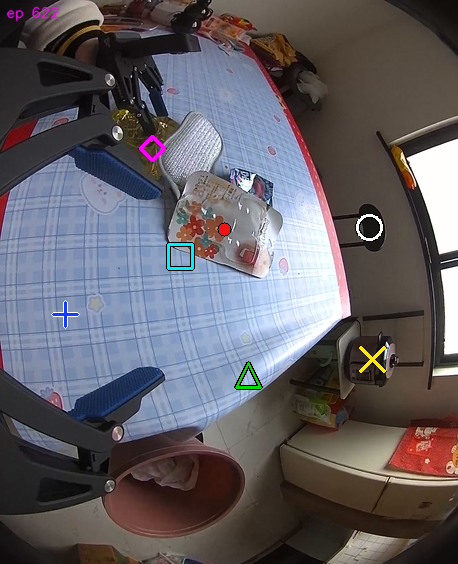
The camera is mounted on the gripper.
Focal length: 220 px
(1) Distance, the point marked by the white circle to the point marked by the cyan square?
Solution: Roughly 35.8 inches.
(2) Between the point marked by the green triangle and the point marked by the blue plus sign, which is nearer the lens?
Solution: The point marked by the blue plus sign.
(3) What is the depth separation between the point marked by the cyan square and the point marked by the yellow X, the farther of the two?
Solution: Roughly 22.3 inches.
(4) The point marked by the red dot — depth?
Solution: Roughly 11.2 inches.
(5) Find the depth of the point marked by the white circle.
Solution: Roughly 31.2 inches.
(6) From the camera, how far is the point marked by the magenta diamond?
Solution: Roughly 9.5 inches.
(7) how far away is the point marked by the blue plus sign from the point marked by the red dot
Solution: Roughly 8.7 inches.
